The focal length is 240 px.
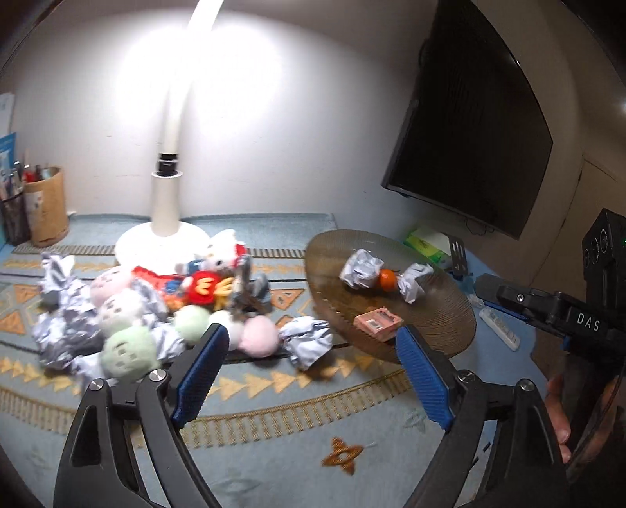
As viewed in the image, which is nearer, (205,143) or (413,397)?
(413,397)

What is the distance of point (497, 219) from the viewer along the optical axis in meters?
0.621

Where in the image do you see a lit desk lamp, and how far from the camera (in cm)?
[166,211], 32.0 cm

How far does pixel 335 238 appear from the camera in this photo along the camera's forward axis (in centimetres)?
38.5

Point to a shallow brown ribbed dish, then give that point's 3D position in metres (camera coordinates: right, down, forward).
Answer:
(442, 313), at (0.211, 0.083, 0.336)

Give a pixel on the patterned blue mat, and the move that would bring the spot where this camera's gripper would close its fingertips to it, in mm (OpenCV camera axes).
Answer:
(274, 449), offset (-30, 124, 24)

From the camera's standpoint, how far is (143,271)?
0.248 m

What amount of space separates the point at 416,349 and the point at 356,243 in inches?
12.87

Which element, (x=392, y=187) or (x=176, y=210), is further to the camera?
(x=392, y=187)

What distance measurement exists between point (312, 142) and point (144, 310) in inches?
15.99

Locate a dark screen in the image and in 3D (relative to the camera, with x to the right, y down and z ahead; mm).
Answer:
(470, 117), at (357, -321, 378)

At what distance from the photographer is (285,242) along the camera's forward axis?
0.456 meters

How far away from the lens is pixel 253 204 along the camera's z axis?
0.457m

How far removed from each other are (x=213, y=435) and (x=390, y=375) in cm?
20.8

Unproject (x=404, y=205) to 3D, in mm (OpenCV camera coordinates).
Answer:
(257, -151, 611)

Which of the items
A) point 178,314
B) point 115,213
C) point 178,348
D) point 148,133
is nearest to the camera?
point 178,348

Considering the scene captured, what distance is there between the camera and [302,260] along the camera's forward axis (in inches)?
16.51

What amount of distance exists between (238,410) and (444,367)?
0.593 ft

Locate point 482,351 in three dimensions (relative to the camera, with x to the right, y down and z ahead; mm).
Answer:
(309, 162, 326)

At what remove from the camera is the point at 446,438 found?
4.3 centimetres

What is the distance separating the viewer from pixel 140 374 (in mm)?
131
